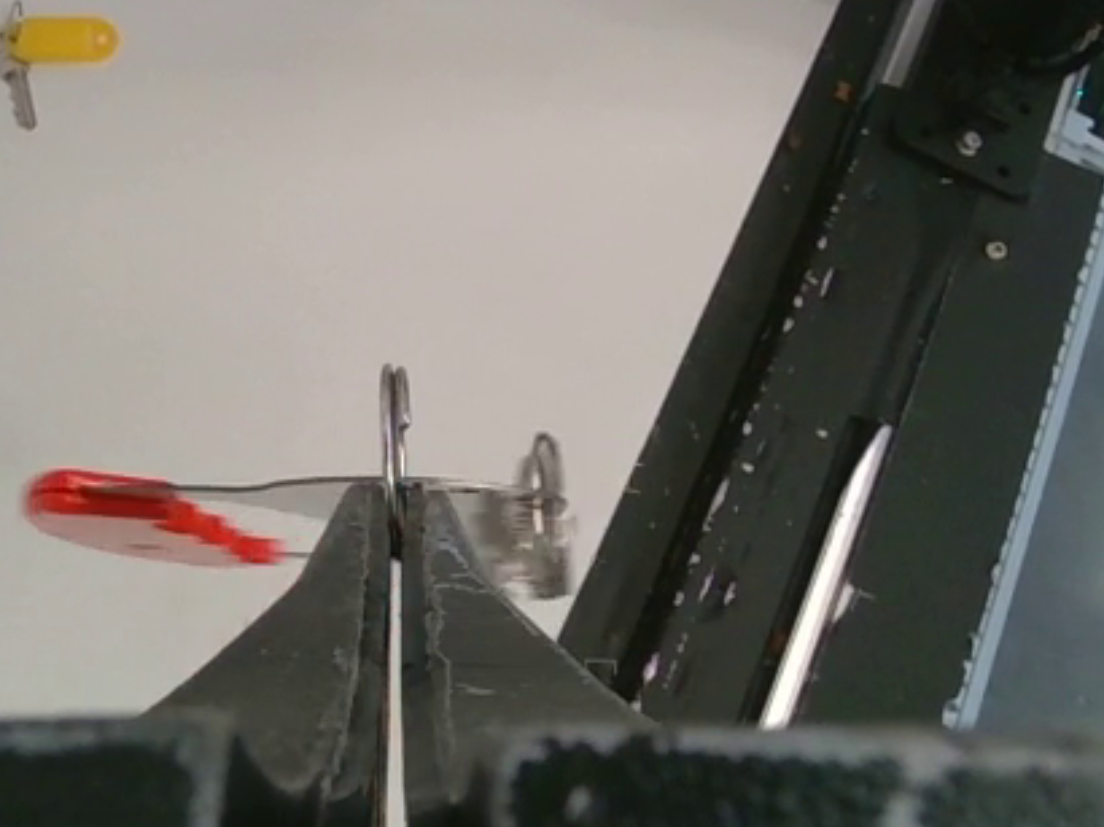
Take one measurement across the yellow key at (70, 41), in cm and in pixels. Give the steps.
Physical span ≈ 4.7 cm
Edges: (9, 41), (117, 41)
Span in pixels = 117 - 9 = 108 px
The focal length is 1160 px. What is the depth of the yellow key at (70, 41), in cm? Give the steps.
Depth = focal length × physical span / span in pixels = 1160 × 4.7 / 108 = 50.5 cm
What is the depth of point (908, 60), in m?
0.57
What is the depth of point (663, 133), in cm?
53.9
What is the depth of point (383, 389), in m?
0.46
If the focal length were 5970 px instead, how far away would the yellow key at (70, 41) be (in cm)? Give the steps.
Depth = focal length × physical span / span in pixels = 5970 × 4.7 / 108 = 259.8 cm
